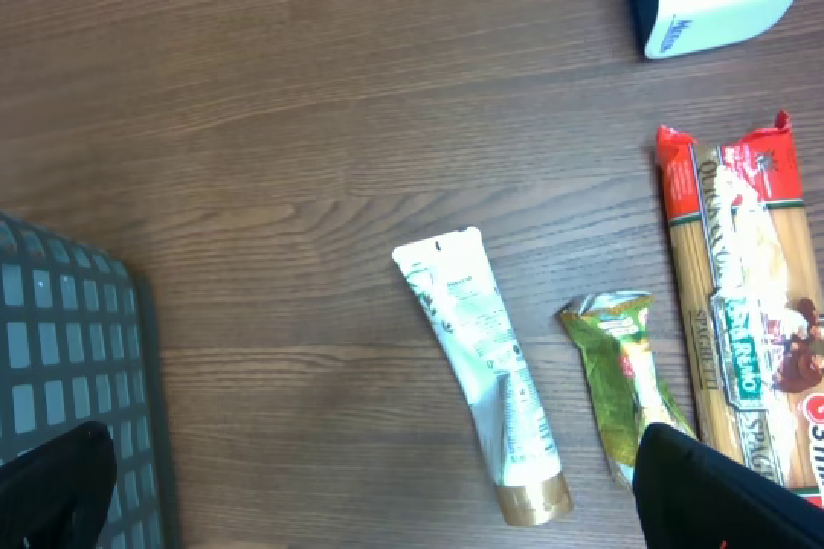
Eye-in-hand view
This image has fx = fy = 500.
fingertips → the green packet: 27 cm
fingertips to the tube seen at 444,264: 29 cm
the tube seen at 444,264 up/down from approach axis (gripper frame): down by 8 cm
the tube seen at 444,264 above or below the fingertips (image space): above
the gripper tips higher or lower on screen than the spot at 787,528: higher
